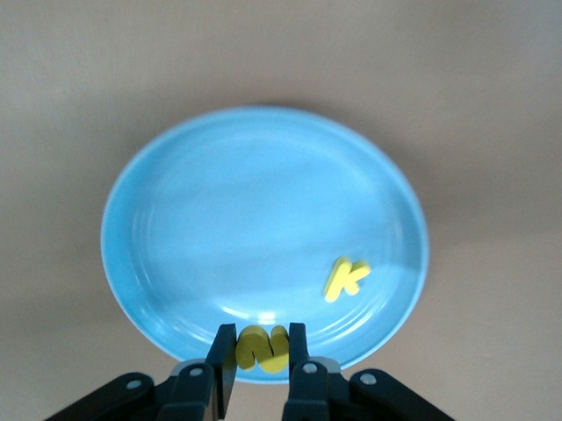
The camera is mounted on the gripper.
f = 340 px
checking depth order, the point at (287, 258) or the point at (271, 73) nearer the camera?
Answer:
the point at (271, 73)
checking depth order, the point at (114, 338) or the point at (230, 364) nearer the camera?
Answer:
the point at (230, 364)
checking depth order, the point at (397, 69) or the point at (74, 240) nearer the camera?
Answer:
the point at (397, 69)
